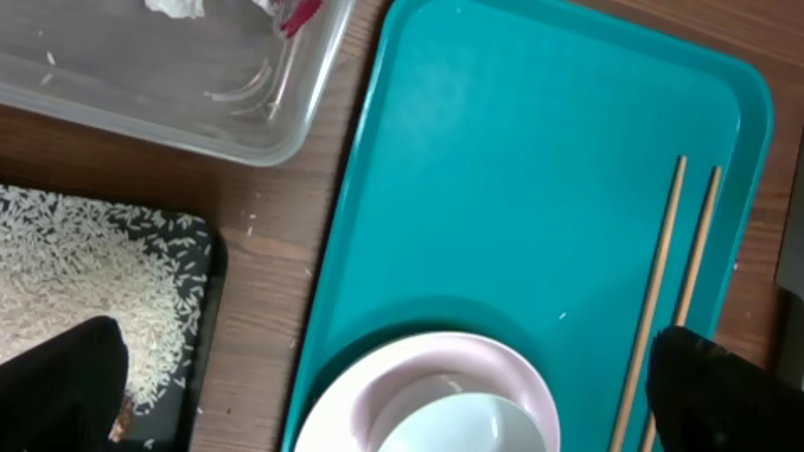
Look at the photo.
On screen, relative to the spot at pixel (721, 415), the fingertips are higher.
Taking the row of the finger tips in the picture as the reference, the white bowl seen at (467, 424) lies below it.
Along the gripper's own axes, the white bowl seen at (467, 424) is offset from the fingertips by 56 millimeters right, 269 millimeters down and 191 millimeters forward.
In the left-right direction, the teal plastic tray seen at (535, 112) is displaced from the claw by 100 millimeters right.
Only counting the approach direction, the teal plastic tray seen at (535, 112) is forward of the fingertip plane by 279 millimeters.
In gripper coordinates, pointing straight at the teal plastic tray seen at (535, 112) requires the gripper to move down.
